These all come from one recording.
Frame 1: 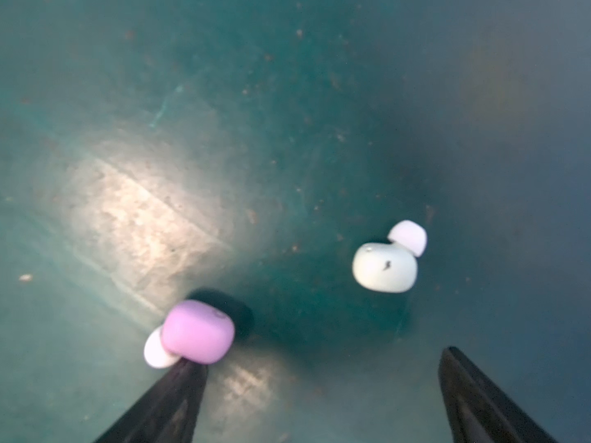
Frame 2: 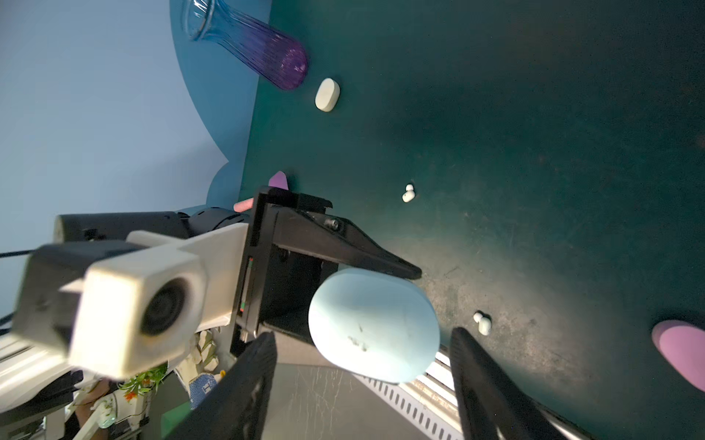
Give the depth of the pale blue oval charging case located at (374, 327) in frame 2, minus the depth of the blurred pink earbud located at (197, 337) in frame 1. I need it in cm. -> 2.3
